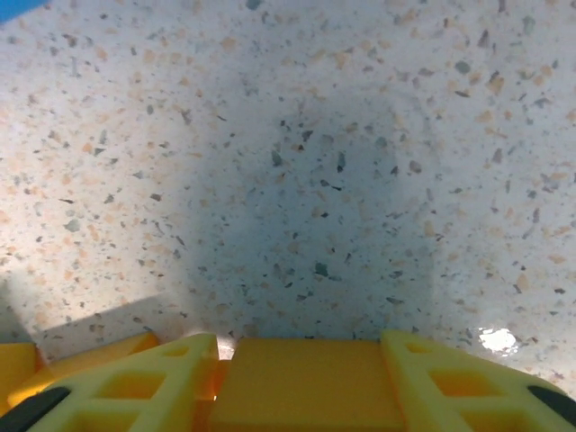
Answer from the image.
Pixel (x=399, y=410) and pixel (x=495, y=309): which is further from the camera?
Pixel (x=495, y=309).
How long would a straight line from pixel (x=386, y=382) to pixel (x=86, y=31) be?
11.2 centimetres.
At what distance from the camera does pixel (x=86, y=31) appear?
8.9 centimetres.
